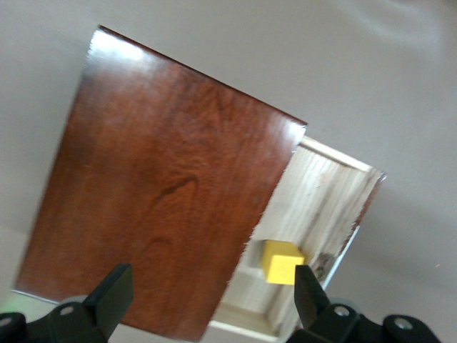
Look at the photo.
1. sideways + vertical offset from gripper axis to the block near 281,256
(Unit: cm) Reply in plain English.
Move the gripper 8.6 cm right and 8.3 cm down.
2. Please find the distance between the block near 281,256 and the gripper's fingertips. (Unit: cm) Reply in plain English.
Distance from the fingertips to the block near 281,256: 27.1 cm.
